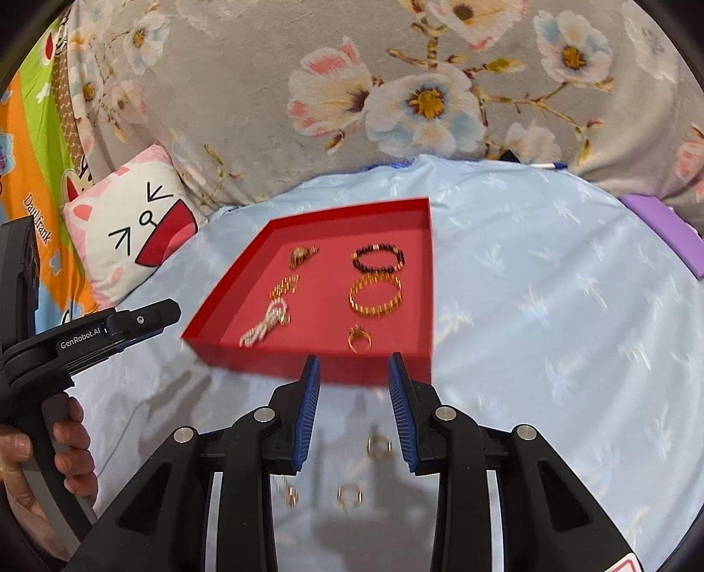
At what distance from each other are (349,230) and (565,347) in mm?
313

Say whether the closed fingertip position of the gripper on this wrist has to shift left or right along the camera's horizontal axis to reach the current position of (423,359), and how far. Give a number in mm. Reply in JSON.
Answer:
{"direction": "right", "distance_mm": 43}

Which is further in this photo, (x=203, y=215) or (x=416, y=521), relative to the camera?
(x=203, y=215)

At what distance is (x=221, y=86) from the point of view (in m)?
0.38

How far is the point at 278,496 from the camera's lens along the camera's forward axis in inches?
6.05

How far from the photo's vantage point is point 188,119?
43.8 cm

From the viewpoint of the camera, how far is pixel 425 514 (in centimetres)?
12.7

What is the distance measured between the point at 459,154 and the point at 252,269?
0.44m

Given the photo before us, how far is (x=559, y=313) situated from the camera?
20.9 cm

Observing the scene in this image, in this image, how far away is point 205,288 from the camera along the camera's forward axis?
39.6 centimetres

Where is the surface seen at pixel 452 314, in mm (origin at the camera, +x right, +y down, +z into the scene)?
(93, 18, 247)

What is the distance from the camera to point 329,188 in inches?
19.36

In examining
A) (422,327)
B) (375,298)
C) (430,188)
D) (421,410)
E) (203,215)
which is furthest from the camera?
(203,215)

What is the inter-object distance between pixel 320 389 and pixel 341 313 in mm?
88

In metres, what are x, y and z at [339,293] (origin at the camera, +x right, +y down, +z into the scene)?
(-0.016, -0.003, 0.308)

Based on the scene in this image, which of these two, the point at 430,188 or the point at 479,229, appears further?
the point at 430,188

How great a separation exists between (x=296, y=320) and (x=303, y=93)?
1.371 feet

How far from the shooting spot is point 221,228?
1.708 feet

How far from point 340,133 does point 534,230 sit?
391 millimetres

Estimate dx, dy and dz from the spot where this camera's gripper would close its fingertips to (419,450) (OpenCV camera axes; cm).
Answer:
(1.8, 0.8, -6.2)

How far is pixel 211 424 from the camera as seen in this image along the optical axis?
21.0 cm

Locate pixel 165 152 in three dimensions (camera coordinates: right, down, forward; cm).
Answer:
(-52.5, -39.8, 54.5)

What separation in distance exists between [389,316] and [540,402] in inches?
6.34

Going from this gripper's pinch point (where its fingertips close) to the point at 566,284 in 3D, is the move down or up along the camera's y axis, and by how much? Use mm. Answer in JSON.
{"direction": "up", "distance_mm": 48}

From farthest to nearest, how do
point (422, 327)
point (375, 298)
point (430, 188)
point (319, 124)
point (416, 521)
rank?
point (319, 124) → point (430, 188) → point (375, 298) → point (422, 327) → point (416, 521)

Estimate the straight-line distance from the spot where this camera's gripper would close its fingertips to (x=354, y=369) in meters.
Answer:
0.07

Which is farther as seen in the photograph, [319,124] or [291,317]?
[319,124]
